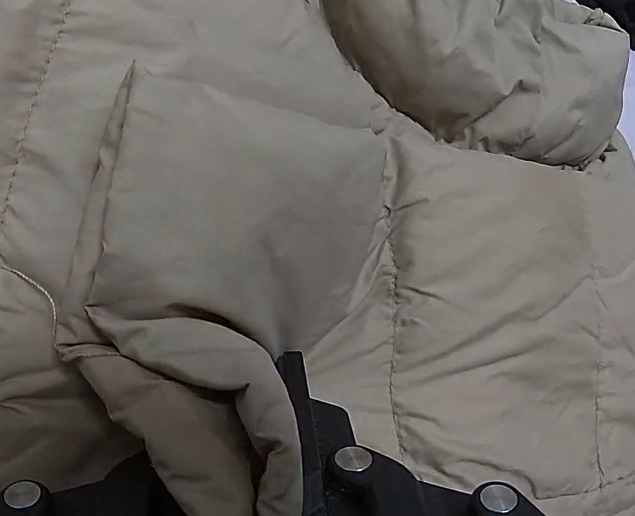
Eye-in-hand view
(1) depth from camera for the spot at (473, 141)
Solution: 19.4 cm
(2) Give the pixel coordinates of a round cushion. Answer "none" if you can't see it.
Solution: none
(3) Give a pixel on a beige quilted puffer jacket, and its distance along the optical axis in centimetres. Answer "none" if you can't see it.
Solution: (184, 155), 10.0 cm
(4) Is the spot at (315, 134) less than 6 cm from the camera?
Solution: no
